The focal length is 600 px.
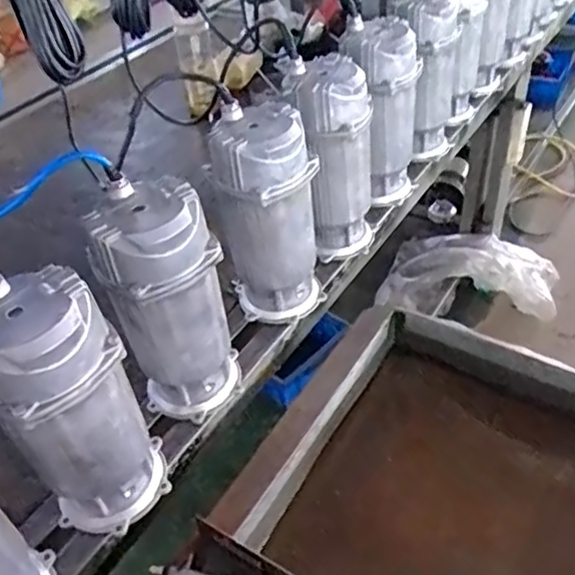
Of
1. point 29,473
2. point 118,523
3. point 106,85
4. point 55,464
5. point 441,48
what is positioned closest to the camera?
point 55,464

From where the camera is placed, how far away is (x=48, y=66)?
0.82m

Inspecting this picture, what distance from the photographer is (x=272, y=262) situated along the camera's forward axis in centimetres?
83.3

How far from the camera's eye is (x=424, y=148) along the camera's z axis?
3.949ft

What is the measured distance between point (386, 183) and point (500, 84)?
1.886 feet

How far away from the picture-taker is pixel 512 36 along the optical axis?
144.9 cm

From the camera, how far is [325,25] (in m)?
1.64

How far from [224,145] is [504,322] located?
1460mm

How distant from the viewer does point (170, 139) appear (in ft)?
4.52

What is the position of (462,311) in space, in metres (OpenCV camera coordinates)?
(0.567, 0.076, 1.963)

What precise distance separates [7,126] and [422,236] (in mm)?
1290

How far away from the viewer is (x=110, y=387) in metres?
0.58

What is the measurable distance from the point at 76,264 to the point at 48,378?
82.7 cm

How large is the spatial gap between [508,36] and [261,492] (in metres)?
1.22

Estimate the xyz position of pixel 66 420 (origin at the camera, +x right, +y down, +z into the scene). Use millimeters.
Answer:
(-204, 122, 558)

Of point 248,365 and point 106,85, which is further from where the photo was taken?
point 106,85

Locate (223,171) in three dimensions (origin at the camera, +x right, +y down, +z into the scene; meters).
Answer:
(-0.081, -0.147, 0.769)

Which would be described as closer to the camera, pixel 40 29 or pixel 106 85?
pixel 40 29

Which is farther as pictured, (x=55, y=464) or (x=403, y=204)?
(x=403, y=204)

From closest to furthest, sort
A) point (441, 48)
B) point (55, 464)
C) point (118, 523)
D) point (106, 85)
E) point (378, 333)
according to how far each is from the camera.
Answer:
point (55, 464) < point (118, 523) < point (378, 333) < point (441, 48) < point (106, 85)

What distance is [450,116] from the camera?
3.999ft

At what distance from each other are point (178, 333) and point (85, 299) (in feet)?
0.51

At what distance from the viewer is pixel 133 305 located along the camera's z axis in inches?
25.45
